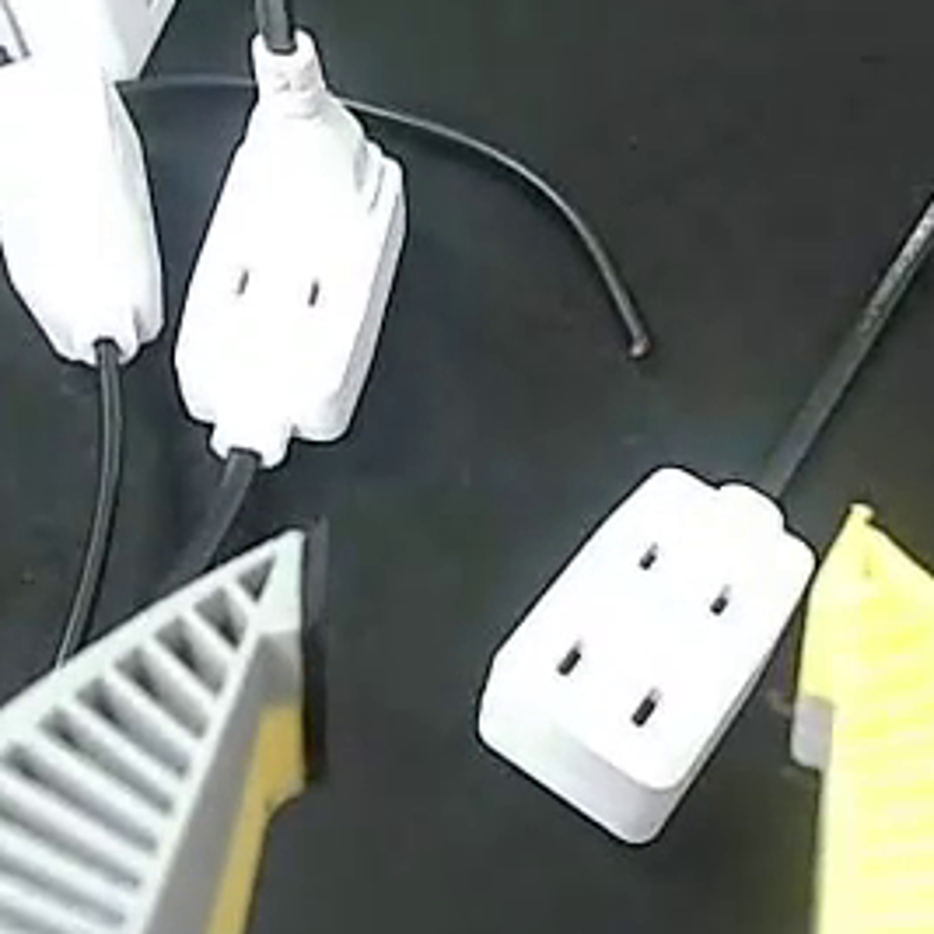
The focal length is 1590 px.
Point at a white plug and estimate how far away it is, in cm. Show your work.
Pixel: (624, 676)
Edge pixels: (548, 786), (746, 489)
Size in the image = √((746 - 548)² + (786 - 489)²) = 357 px
Real size ≈ 5.3 cm
Depth = focal length × real size / size in the image = 1590 × 5.3 / 357 = 23.6 cm
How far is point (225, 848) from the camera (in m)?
0.10
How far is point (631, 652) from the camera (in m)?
0.22
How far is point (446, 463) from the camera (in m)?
0.26
